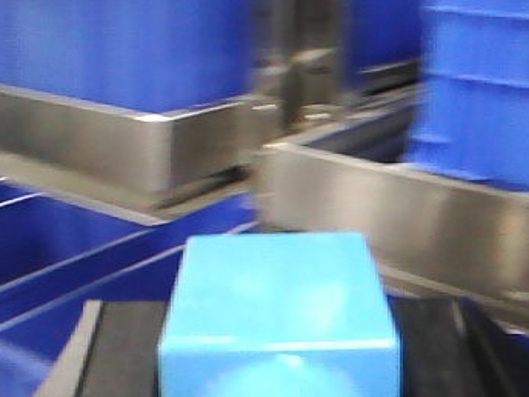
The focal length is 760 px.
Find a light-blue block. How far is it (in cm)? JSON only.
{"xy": [280, 351], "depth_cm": 9.3}
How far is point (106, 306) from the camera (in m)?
0.112
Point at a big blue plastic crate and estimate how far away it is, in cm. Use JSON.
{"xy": [146, 26], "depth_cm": 71.7}
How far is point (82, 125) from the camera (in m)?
0.768
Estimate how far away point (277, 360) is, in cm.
9.2
